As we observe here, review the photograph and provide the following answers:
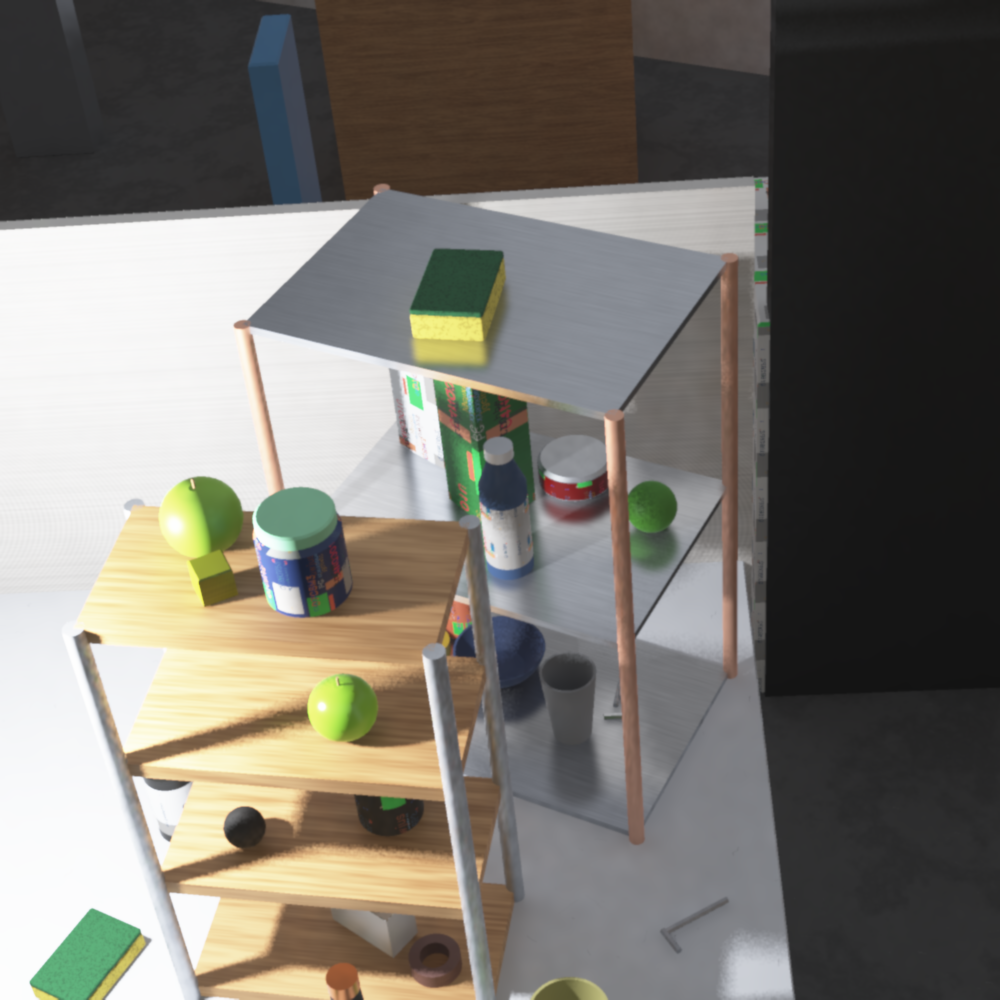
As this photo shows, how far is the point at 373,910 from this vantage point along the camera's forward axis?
1793 mm

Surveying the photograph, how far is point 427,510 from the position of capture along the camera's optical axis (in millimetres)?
2053

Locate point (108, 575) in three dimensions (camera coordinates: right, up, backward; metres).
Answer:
(-0.354, -0.068, -1.646)

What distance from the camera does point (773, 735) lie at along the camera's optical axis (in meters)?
3.04

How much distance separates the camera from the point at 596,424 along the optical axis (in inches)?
88.87

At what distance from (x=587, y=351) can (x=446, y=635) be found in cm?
64.8

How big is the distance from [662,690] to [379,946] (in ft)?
1.61

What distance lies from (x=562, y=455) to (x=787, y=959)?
0.60 metres

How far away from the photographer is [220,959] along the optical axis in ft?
6.43

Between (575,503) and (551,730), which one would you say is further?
(551,730)

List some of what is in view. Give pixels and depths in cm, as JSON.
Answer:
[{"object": "cube", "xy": [212, 578], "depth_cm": 158.6}, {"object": "jar", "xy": [302, 552], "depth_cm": 153.0}]

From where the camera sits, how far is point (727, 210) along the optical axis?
2055mm

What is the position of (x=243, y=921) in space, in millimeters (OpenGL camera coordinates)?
(-281, -462, -1995)

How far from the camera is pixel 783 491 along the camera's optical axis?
2.80m

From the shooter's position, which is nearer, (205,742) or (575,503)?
(205,742)

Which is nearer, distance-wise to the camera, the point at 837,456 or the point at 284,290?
the point at 284,290

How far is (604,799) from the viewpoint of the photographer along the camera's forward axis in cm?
209.5

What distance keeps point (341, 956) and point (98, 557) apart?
727 mm
